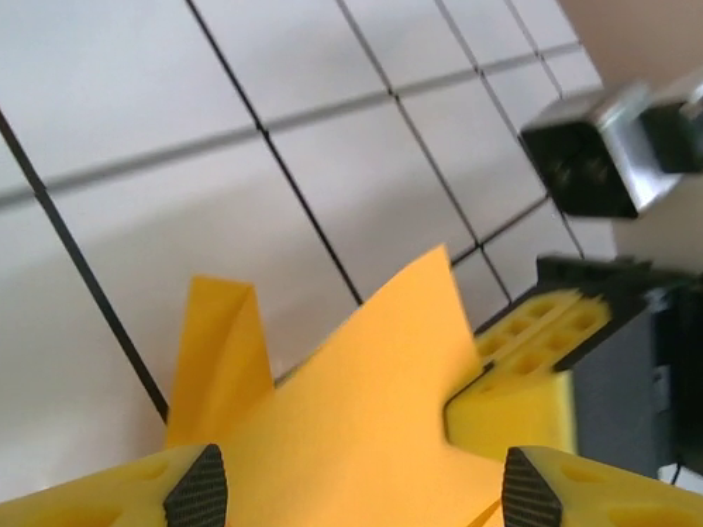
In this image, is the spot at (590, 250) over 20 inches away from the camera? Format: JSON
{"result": false}

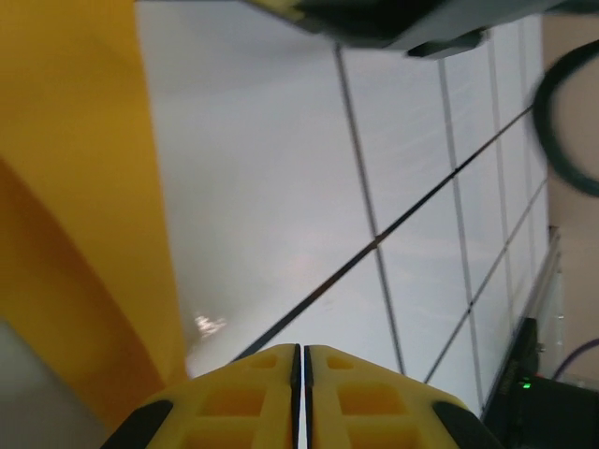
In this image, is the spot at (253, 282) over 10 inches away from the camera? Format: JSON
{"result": false}

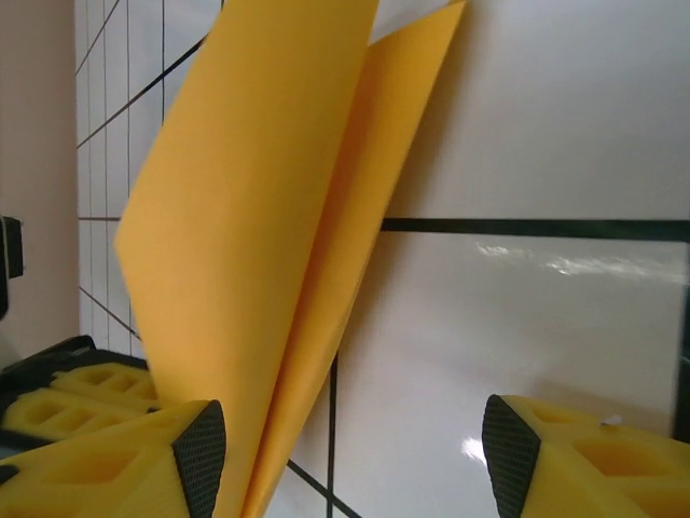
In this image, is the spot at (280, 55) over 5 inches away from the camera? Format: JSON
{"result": false}

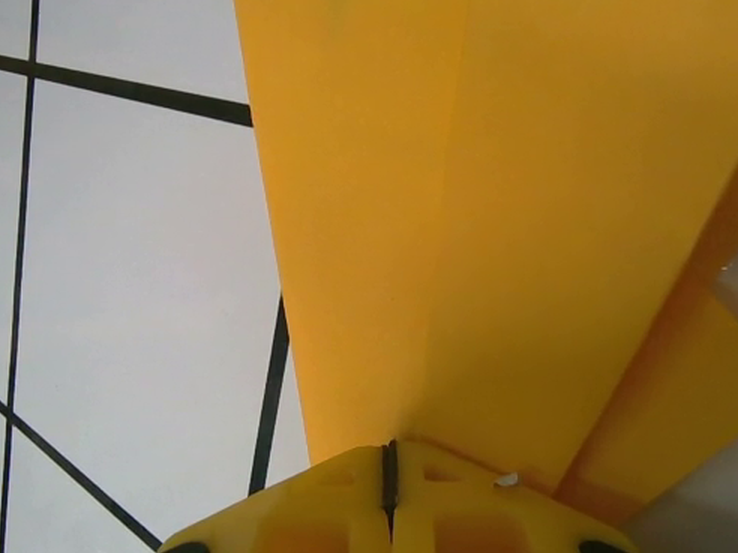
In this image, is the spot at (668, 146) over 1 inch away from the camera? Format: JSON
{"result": true}

